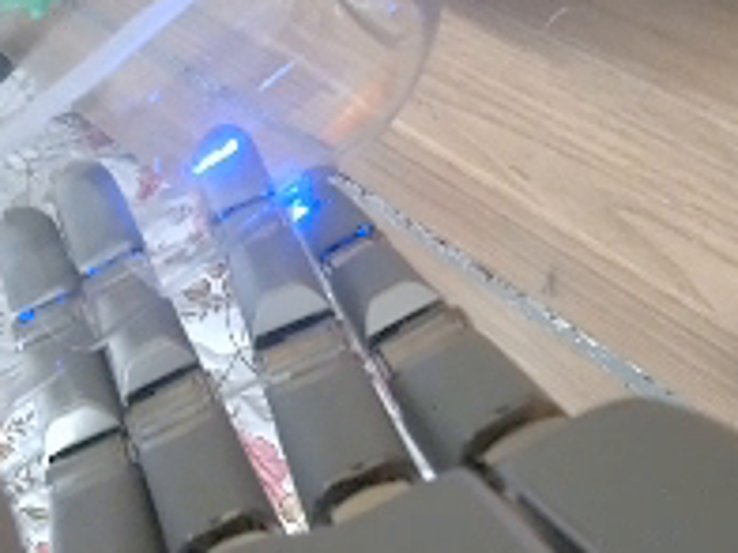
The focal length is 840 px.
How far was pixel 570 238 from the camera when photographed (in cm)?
28.6

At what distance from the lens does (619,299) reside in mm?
294

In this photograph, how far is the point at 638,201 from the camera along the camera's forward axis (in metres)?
0.243

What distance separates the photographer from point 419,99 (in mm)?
283

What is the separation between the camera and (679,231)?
240mm

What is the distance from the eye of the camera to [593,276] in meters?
0.294

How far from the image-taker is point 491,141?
0.272m

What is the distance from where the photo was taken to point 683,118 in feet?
0.673
